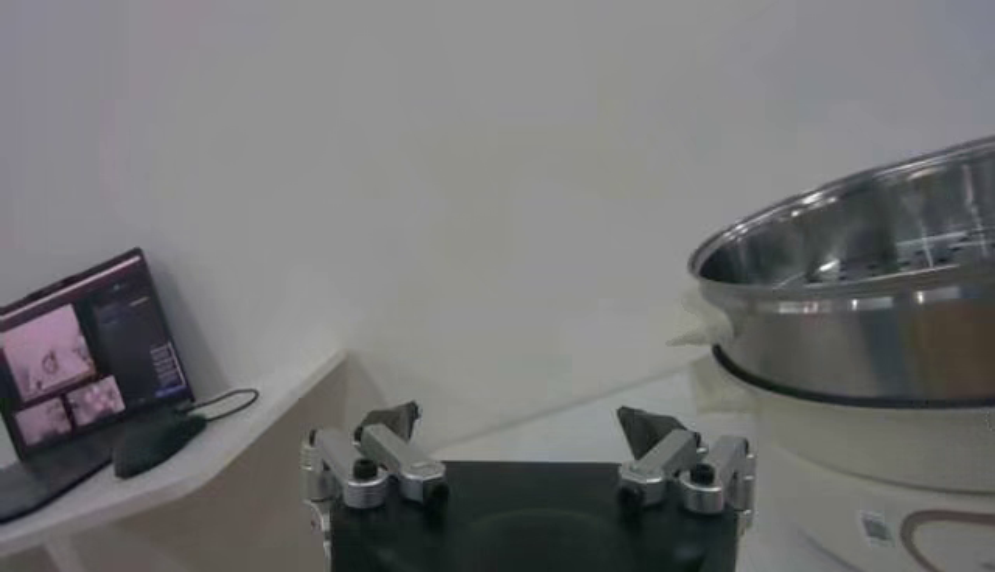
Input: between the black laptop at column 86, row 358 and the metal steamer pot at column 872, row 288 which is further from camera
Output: the black laptop
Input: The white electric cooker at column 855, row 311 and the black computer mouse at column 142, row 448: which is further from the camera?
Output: the black computer mouse
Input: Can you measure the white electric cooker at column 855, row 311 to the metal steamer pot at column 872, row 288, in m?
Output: 0.016 m
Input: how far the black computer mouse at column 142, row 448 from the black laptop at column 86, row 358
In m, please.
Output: 0.404 m
